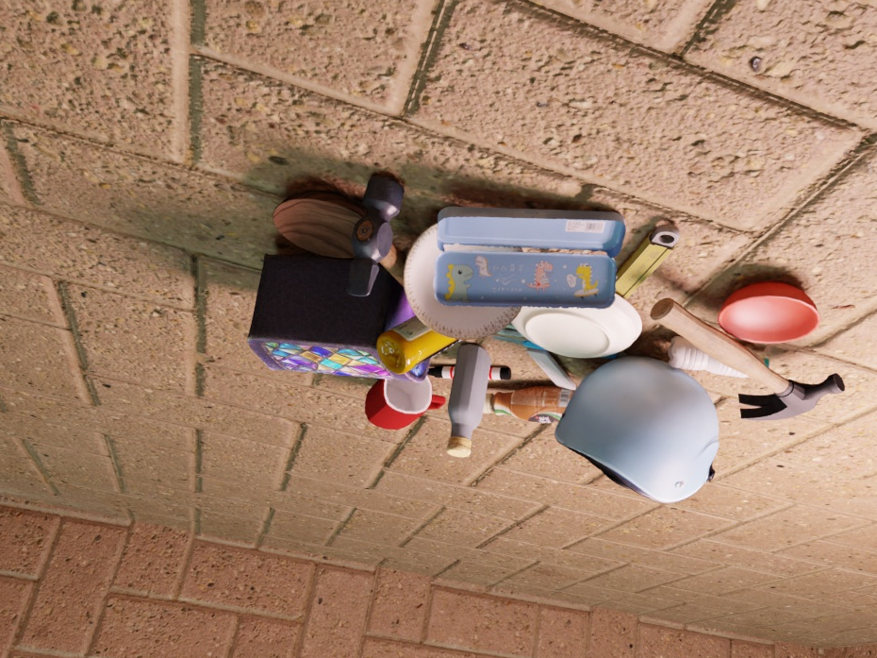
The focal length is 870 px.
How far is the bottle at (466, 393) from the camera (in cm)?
128.1
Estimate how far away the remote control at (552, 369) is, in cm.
131.5
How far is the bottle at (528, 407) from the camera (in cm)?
139.8
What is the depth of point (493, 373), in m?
1.355
